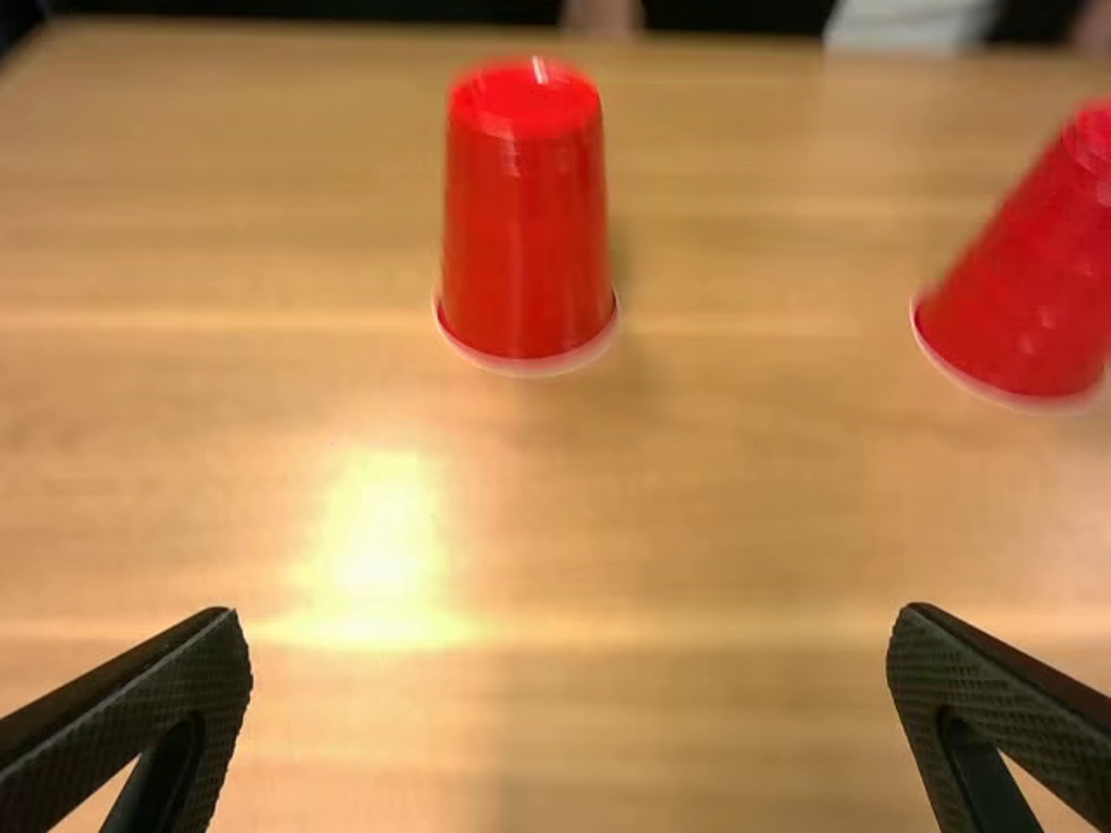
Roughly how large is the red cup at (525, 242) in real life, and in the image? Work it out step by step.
Actual span ≈ 13.8 cm
Edges: (525, 59), (525, 372)
Apparent span = 372 − 59 = 313 px
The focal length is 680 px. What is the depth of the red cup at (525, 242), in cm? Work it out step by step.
Depth = focal length × actual span ÷ apparent span = 680 × 13.8 ÷ 313 = 30.0 cm
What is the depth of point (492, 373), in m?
0.329
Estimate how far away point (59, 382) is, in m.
0.315
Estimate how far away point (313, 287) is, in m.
0.363
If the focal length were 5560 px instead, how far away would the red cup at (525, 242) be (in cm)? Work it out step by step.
Depth = focal length × actual span ÷ apparent span = 5560 × 13.8 ÷ 313 = 245.1 cm
